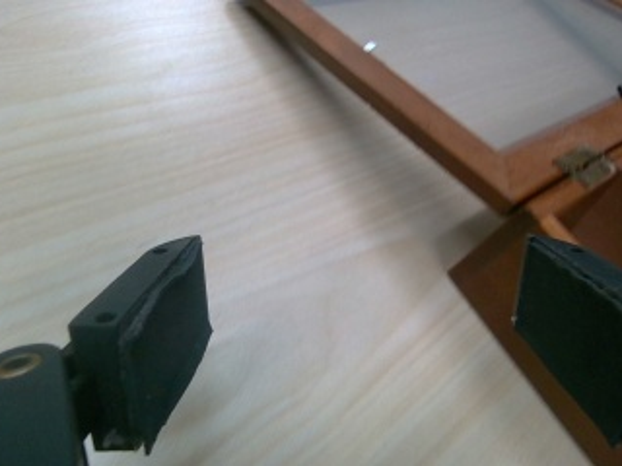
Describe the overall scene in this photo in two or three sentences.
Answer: A reddish-brown wooden box with an open, framed lid rests on a pale surface with a wood-grain pattern. The lid's frame surrounds a clear-looking panel, and a small metal hinge joins it to the box. Dark gripper fingers reach into view at the lower left and the right edge.
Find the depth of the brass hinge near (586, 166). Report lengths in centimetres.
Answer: 15.0 cm
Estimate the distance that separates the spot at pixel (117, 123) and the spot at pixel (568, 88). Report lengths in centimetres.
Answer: 27.6 cm
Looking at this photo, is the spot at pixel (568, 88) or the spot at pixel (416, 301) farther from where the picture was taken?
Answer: The spot at pixel (568, 88)
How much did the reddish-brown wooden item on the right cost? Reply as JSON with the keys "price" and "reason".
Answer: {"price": null, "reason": "The photo shows no price, so the cost can't be told from it."}
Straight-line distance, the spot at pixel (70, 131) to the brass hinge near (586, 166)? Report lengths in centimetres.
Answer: 19.5 cm
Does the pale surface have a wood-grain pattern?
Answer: Yes, it does.
